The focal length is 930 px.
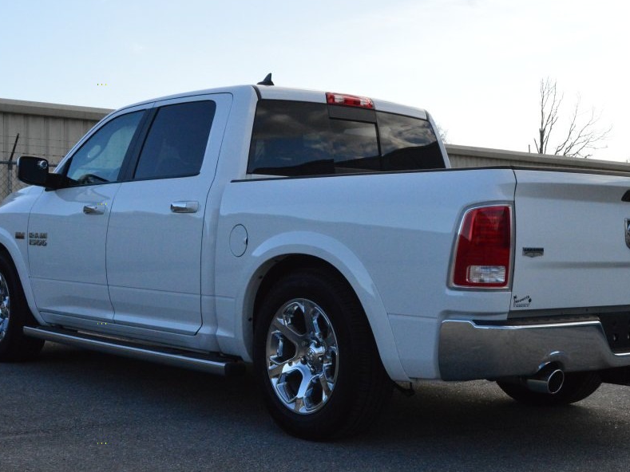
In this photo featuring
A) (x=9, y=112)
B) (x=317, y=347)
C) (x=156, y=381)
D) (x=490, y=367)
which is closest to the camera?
(x=490, y=367)

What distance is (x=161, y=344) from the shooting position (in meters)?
5.98

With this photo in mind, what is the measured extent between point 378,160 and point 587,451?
2386 millimetres

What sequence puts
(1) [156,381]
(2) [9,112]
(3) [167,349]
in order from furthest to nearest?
(2) [9,112], (1) [156,381], (3) [167,349]

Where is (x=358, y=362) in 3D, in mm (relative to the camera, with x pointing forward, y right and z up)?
(4585, 212, -622)

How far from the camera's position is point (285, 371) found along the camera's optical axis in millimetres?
5048

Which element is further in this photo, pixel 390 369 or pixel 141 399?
pixel 141 399

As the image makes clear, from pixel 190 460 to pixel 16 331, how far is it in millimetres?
3409

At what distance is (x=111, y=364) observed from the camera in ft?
25.3

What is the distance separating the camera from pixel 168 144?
20.2ft

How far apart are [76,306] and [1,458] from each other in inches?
88.9

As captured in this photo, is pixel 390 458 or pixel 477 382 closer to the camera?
pixel 390 458

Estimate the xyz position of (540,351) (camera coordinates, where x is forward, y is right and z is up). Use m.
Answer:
(4.21, 1.02, -0.52)

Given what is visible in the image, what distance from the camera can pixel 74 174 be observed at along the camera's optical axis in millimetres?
6999

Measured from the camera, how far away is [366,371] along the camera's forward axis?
15.1 ft

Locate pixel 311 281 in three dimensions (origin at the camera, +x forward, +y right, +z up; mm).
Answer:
(4852, -16, -234)

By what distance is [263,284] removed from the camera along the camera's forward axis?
17.4 ft

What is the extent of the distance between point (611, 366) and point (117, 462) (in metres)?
2.43

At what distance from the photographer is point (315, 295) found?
4817mm

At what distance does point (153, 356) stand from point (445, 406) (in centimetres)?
189

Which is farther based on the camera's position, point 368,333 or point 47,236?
point 47,236

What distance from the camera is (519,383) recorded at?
4543 mm

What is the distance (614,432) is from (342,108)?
2651 mm
